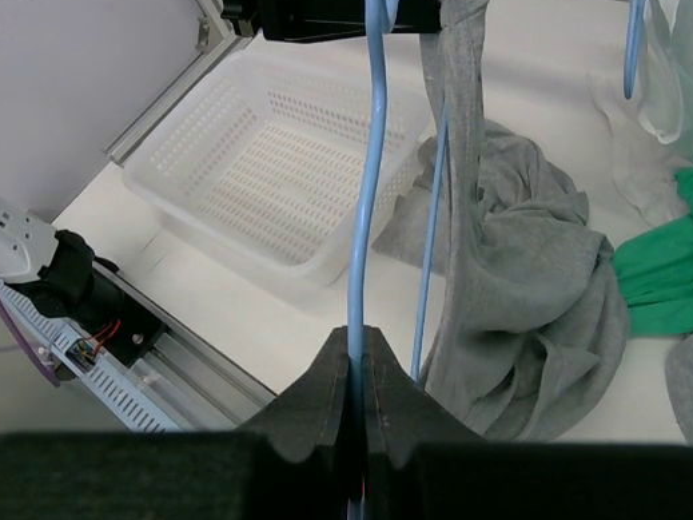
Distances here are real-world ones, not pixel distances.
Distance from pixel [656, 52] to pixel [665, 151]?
about 9.0in

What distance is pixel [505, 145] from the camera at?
about 24.7in

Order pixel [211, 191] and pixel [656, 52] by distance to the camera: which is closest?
pixel [656, 52]

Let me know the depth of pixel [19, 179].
about 33.2in

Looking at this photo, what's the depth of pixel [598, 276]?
about 19.4in

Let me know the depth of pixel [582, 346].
about 18.2in

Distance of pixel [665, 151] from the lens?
about 22.2in

